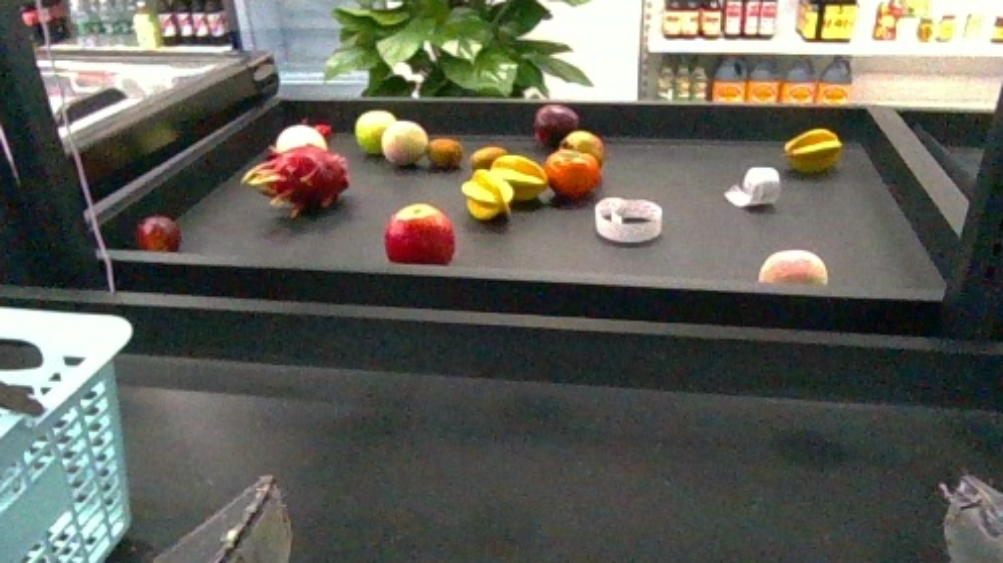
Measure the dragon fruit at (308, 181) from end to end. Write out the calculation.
Real span ≈ 12.6 cm
Edge pixels: (269, 152), (336, 201)
Apparent span = √((336 − 269)² + (201 − 152)²) = 83 px
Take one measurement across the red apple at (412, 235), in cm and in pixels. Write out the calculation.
Real span ≈ 8.6 cm
Edge pixels: (386, 235), (453, 235)
Apparent span = 453 − 386 = 67 px
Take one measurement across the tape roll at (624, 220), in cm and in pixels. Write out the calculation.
Real span ≈ 9.2 cm
Edge pixels: (596, 220), (660, 220)
Apparent span = 660 − 596 = 64 px
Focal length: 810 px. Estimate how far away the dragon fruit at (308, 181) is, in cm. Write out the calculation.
Distance from the camera = focal length × real span ÷ apparent span = 810 × 12.6 ÷ 83 = 123.0 cm
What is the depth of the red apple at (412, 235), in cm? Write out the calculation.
Distance from the camera = focal length × real span ÷ apparent span = 810 × 8.6 ÷ 67 = 104.0 cm
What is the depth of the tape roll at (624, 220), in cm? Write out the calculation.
Distance from the camera = focal length × real span ÷ apparent span = 810 × 9.2 ÷ 64 = 116.4 cm
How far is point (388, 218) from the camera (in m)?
1.220
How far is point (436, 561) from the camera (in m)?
0.644
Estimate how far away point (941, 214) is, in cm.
104.1
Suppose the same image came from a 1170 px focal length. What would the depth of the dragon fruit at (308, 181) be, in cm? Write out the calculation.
Distance from the camera = focal length × real span ÷ apparent span = 1170 × 12.6 ÷ 83 = 177.6 cm
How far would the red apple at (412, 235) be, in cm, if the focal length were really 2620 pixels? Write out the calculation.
Distance from the camera = focal length × real span ÷ apparent span = 2620 × 8.6 ÷ 67 = 336.3 cm
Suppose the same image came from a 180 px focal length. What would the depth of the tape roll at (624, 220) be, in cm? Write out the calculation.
Distance from the camera = focal length × real span ÷ apparent span = 180 × 9.2 ÷ 64 = 25.9 cm
